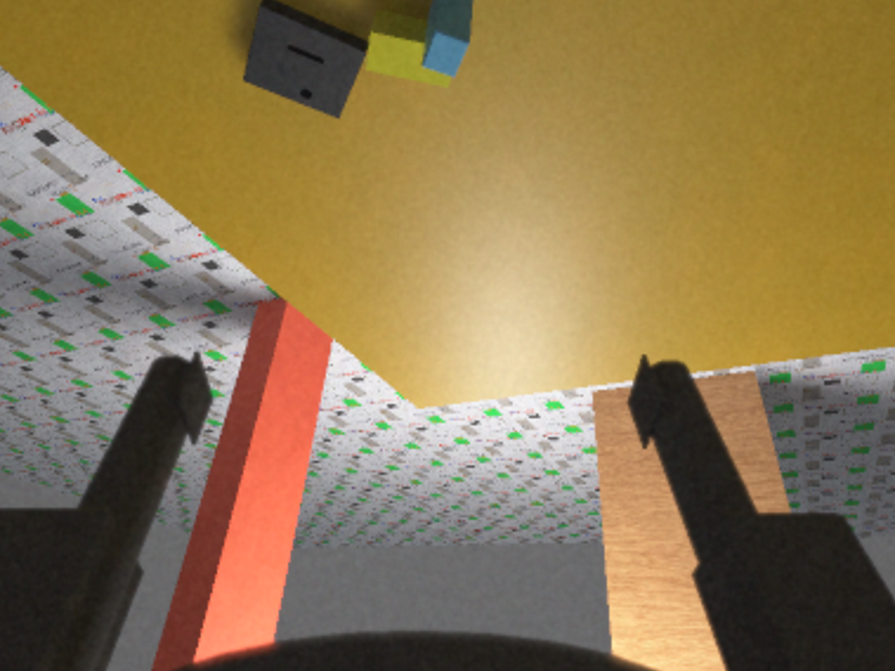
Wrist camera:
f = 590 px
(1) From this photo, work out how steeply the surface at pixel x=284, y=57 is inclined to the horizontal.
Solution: 2°
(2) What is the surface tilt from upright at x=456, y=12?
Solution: 0°
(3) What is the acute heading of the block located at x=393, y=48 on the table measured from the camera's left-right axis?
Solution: 12°
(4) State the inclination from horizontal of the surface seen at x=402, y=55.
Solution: 0°
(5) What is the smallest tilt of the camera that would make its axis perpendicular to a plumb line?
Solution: 30°
